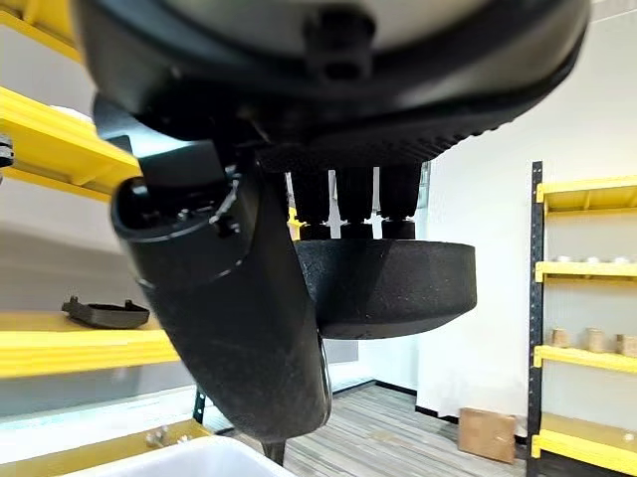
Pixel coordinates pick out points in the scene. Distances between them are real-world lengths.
<question>How far are pixel 506,67 and pixel 194,275 from each other? Tell me briefly.</question>
<answer>Roughly 67 mm.</answer>
<question>How far are pixel 193,339 and pixel 316,342 from each other? Tell me briefly.</question>
<answer>Roughly 39 mm.</answer>
<question>How far are pixel 383,48 and pixel 196,183 from each other? Tell me briefly.</question>
<answer>Roughly 41 mm.</answer>
<question>Verify: pixel 353,173 has smaller depth from the camera than pixel 383,48.</question>
<answer>no</answer>
<question>Tell me how far into the scene pixel 196,183 sits, measured from the camera. Tell me briefly.</question>
<answer>The depth is 61 mm.</answer>
<question>How much further away from here is pixel 316,342 than pixel 194,275? Tell me briefly.</question>
<answer>Roughly 35 mm.</answer>
<question>Camera distance of pixel 506,67? Tell me briefly.</question>
<answer>Depth: 48 mm.</answer>
<question>What distance separates pixel 193,339 from the camera? Tell me briefly.</question>
<answer>72 mm or so.</answer>
